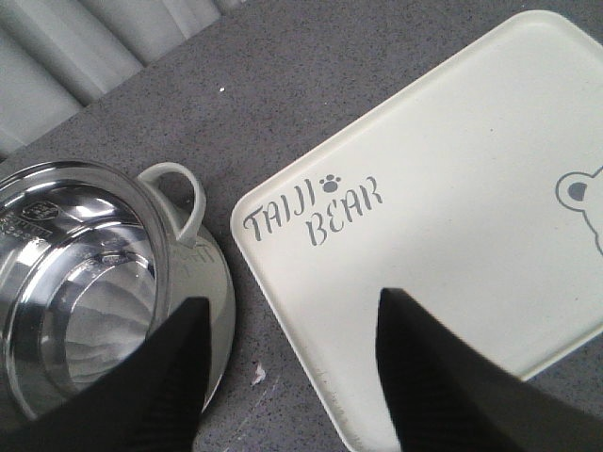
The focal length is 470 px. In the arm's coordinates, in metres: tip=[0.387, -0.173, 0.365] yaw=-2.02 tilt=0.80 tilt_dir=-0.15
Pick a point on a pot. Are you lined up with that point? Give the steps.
Pot: at (75, 273)
Spot straight below the gripper: (387, 367)
Error right in the image ≈ -0.285 m
Error up in the image ≈ 0.087 m
Image right, in the arm's axes = (cos(yaw), sin(yaw)) = (cos(-2.02), sin(-2.02)) = (-0.434, -0.901)
Image up, in the arm's axes = (-sin(yaw), cos(yaw)) = (0.901, -0.434)
Move = error right × image right + error up × image up = -0.285 × (-0.434, -0.901) + 0.087 × (0.901, -0.434) = (0.202, 0.219) m
Target = tip + move = (0.387, -0.173) + (0.202, 0.219) = (0.589, 0.046) m
Length of the move = √(0.202² + 0.219²) = 0.298 m
Lined up (within 0.02 m)? 0.298 ≥ 0.02, so no
